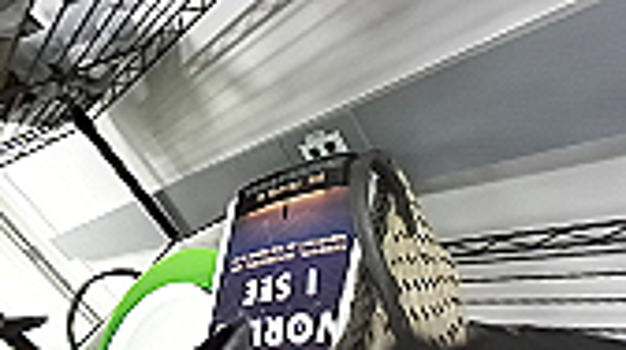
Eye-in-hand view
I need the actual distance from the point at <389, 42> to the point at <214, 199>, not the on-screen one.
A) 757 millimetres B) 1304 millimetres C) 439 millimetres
C) 439 millimetres

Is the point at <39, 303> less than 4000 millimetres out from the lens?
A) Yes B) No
A) Yes

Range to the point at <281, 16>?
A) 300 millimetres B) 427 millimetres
B) 427 millimetres

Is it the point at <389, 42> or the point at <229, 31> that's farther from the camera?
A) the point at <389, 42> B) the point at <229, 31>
B) the point at <229, 31>

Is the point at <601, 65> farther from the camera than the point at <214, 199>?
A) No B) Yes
A) No

